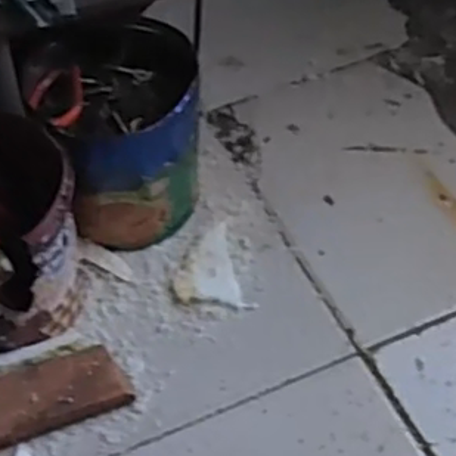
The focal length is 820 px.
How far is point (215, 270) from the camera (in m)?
0.719
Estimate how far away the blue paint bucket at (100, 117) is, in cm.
73.2
